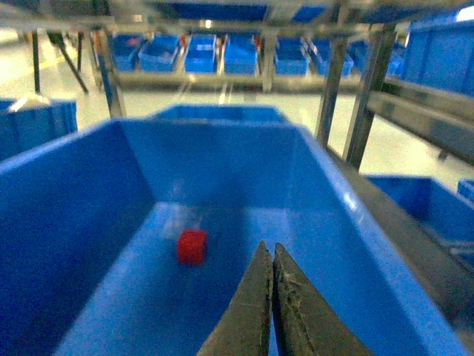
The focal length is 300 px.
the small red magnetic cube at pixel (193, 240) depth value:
43 cm
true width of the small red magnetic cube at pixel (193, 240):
4 cm
